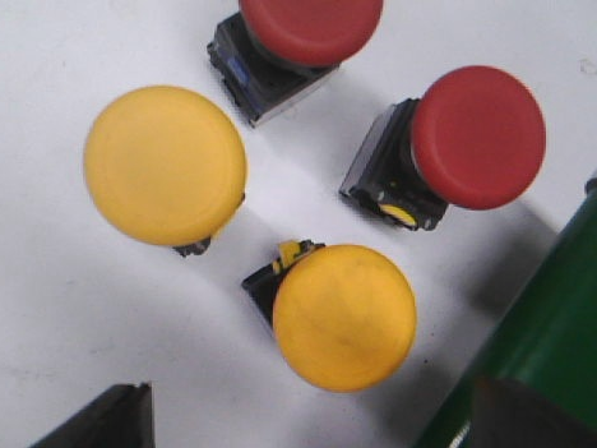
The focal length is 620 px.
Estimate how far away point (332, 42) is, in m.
0.160
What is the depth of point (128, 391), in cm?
10.7
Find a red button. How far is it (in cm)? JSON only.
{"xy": [477, 130], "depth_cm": 16.9}
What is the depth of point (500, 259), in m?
0.254
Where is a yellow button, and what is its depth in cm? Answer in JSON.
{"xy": [165, 156], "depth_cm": 15.0}
